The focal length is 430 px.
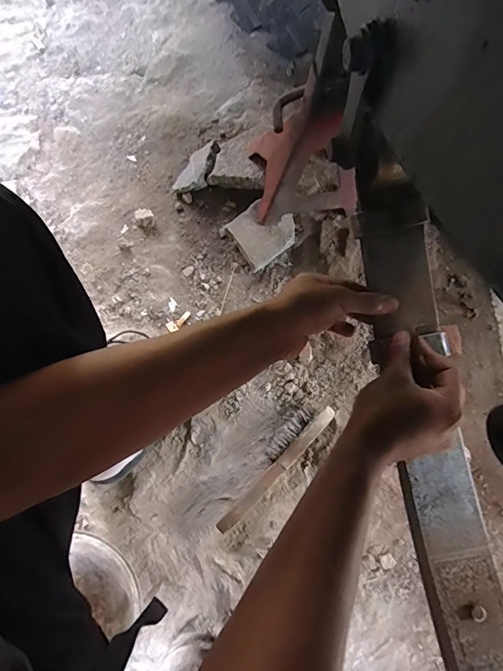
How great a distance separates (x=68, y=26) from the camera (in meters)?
0.935

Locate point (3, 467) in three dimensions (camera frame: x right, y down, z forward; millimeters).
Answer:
(-154, 82, 269)

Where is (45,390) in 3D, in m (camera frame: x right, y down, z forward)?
(-0.140, 0.037, 0.294)

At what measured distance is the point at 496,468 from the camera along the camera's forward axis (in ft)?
2.237

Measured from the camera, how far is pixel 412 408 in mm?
367

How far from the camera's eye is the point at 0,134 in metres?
0.853

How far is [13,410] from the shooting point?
0.279m

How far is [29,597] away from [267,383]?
42.6cm

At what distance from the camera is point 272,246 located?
750 millimetres

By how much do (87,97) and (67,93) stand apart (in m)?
0.044

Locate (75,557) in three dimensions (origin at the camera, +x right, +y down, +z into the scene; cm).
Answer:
(-23.5, 29.6, 57.6)

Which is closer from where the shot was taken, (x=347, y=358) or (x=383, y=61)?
(x=383, y=61)

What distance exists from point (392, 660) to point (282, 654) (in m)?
0.440

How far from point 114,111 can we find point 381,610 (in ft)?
3.269

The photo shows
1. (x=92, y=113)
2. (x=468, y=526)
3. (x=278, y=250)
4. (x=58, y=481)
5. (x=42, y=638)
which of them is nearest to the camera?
(x=58, y=481)

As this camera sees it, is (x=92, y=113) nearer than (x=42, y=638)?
No

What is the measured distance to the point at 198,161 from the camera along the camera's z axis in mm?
811

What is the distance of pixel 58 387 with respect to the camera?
29.9 centimetres

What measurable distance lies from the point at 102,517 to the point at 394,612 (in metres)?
0.450

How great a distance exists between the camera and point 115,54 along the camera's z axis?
0.927 m

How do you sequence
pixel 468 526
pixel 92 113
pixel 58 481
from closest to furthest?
pixel 58 481 < pixel 468 526 < pixel 92 113

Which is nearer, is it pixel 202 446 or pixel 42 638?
pixel 42 638

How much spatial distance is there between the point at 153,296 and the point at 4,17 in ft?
2.413
